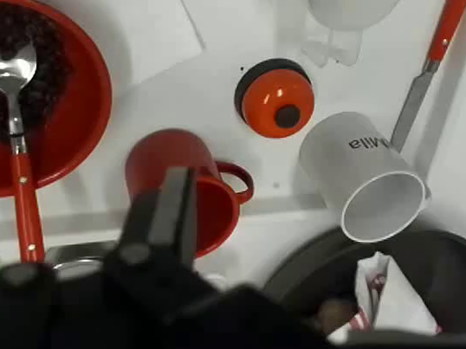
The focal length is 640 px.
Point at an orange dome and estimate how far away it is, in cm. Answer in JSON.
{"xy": [274, 105], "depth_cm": 53.7}
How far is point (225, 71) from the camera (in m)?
0.55
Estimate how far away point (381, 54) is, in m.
0.60
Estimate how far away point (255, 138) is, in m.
0.60
